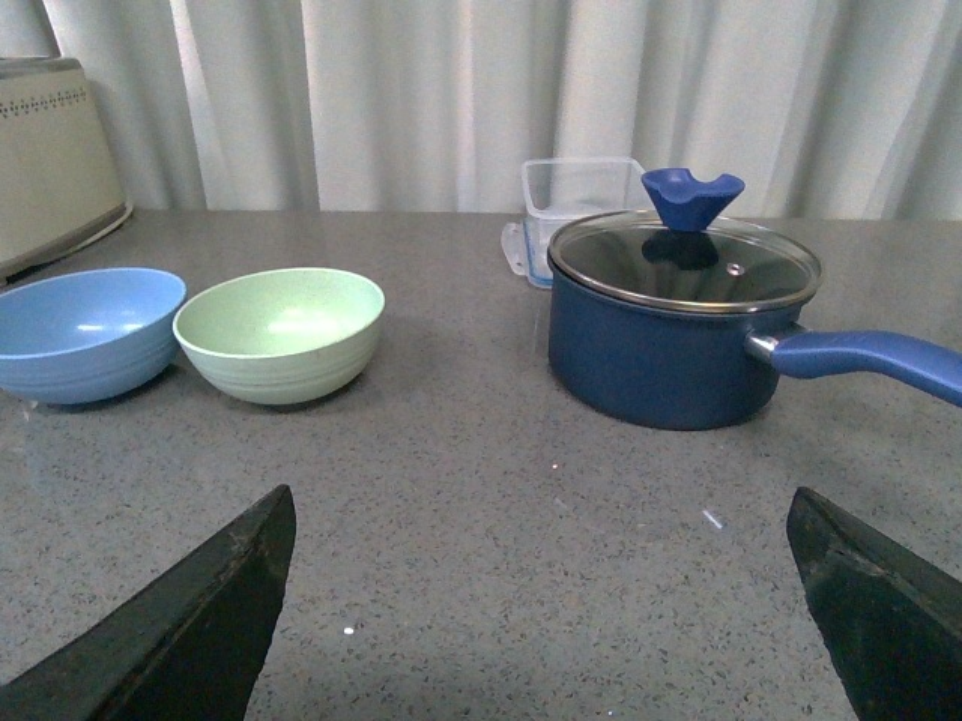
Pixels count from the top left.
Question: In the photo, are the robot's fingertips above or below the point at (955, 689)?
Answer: above

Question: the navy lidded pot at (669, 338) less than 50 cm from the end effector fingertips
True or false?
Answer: true

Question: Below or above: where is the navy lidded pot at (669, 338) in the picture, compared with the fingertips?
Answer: above

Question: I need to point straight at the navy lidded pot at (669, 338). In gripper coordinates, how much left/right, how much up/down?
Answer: 9.6 cm right, 8.4 cm down

